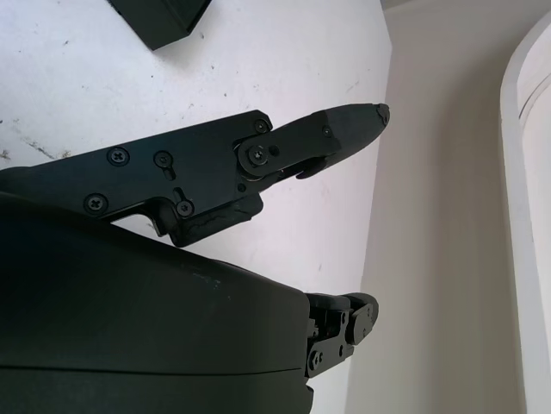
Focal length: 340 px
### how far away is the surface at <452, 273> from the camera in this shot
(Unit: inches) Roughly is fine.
31

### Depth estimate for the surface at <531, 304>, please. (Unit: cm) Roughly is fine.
56

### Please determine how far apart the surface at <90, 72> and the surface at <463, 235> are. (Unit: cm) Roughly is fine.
84

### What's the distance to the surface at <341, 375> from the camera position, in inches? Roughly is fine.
25

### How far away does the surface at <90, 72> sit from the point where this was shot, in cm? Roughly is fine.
20

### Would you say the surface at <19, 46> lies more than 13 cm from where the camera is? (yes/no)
Yes.

